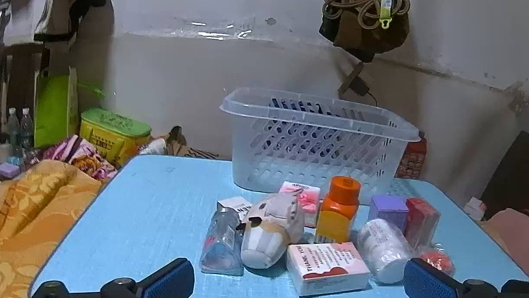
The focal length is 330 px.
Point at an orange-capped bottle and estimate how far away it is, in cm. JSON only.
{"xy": [338, 211], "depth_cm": 33.6}
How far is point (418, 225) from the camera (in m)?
0.353
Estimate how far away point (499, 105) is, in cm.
119.3
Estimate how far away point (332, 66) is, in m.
1.124
